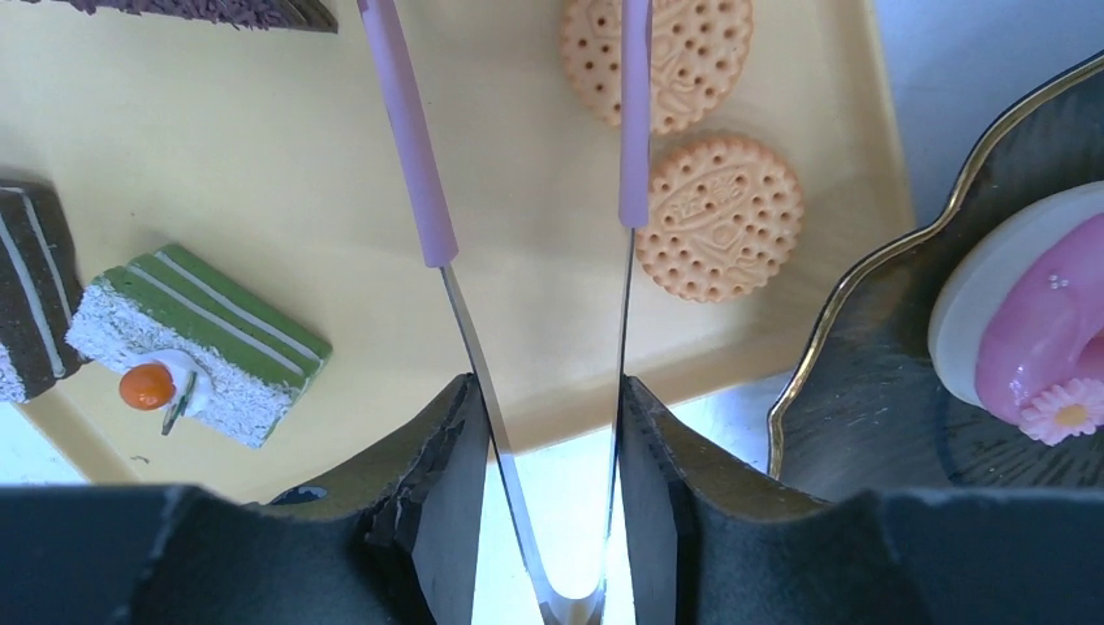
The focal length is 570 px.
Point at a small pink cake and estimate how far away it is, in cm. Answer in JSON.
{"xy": [1017, 315], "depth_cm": 13.5}
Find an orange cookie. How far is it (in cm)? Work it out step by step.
Position in the image: (725, 208)
Edge pixels: (701, 301), (742, 137)
Apparent span = sqrt((742 - 701)^2 + (301 - 137)^2) = 169 px
Real span: about 4.8 cm
Depth = focal length * real span / apparent span = 570 * 4.8 / 169 = 16.2 cm
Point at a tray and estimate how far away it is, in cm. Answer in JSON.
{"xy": [201, 130], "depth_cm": 17.1}
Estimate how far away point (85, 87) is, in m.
0.168
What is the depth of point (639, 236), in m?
0.165
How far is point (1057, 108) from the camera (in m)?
0.122
